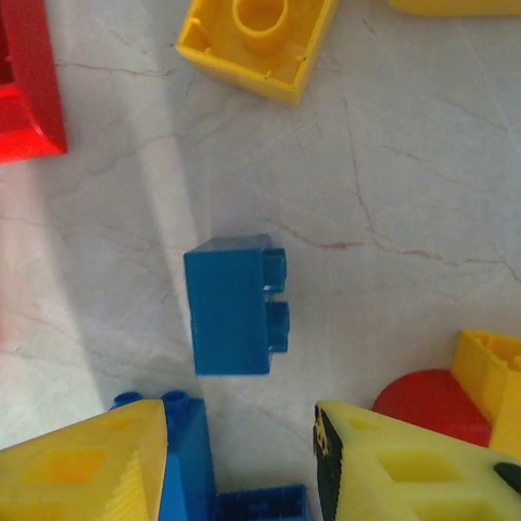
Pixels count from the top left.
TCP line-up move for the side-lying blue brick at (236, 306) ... 0.1 cm left, then 1.7 cm up
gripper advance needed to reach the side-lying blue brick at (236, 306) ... 2.0 cm
